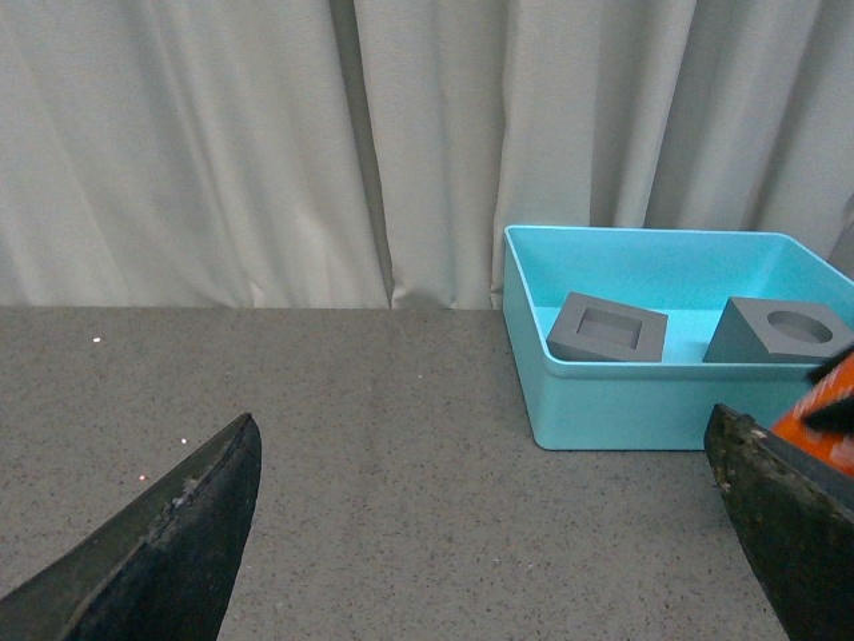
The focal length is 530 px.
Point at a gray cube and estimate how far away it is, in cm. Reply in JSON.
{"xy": [594, 327], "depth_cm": 47.5}
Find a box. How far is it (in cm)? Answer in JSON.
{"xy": [623, 403], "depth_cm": 40.9}
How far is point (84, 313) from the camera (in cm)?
60.4
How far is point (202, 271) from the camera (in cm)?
59.5
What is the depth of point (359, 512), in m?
0.395
